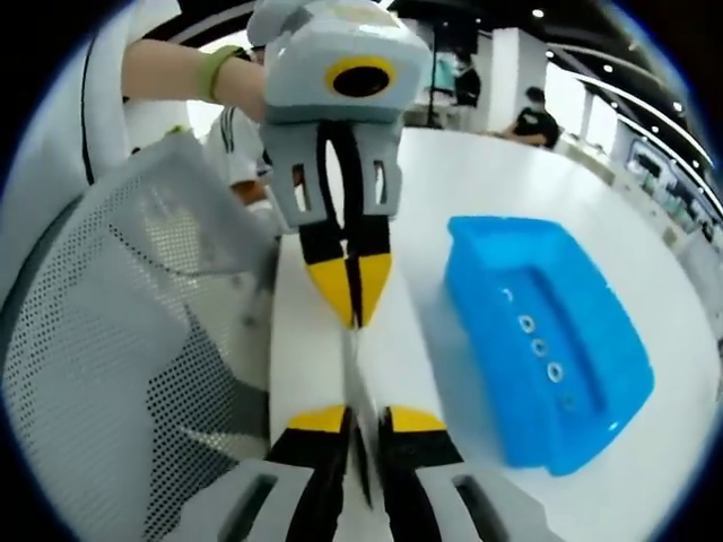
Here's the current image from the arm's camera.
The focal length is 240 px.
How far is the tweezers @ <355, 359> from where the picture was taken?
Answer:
145mm
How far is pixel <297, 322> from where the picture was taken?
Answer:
166mm
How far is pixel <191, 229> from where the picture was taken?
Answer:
156mm
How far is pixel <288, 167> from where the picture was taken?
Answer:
112mm
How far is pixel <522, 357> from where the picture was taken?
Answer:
89mm
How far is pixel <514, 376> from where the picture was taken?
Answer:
96mm
